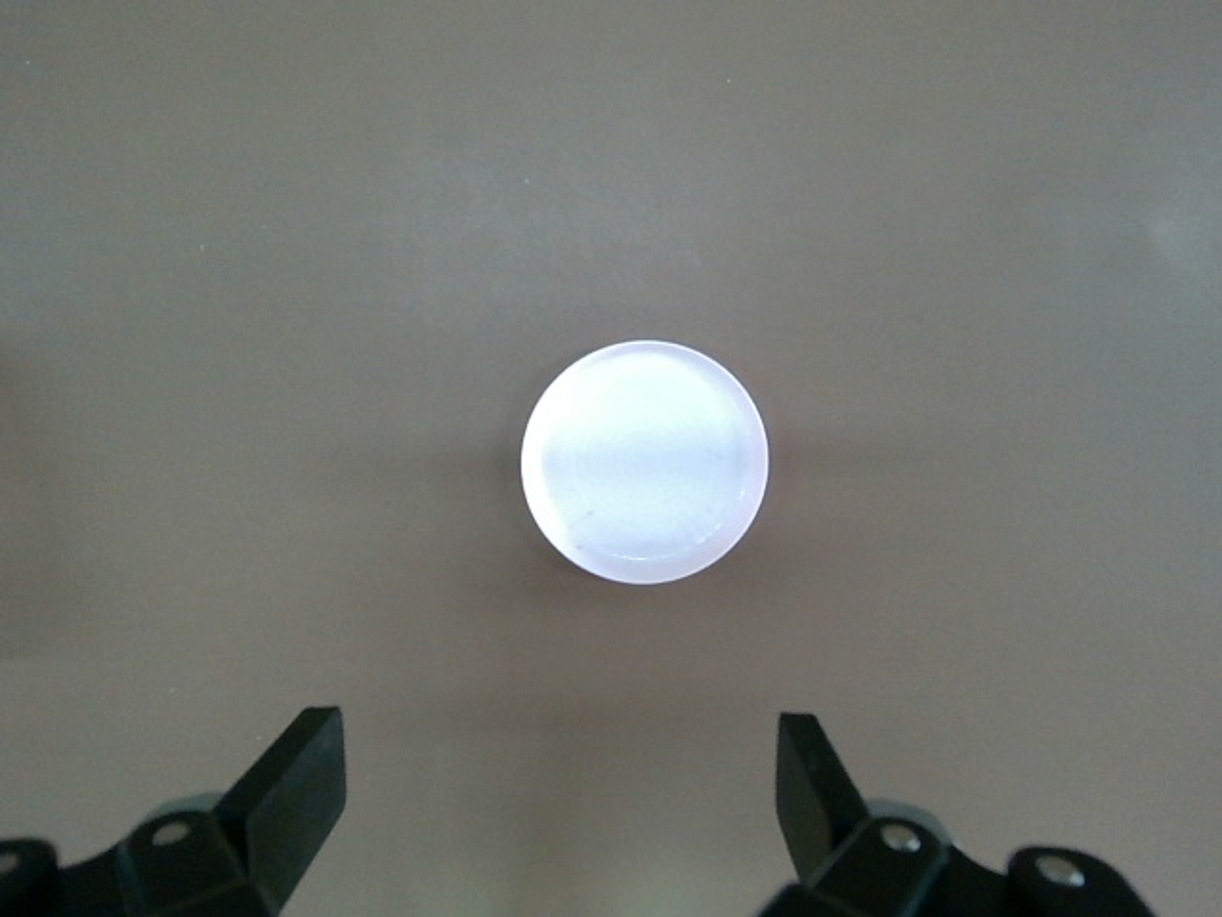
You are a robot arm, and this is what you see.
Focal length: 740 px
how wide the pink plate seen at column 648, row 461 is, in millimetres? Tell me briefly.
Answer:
Maybe 186 mm.
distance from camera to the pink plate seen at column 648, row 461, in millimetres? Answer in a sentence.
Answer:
Its depth is about 568 mm.
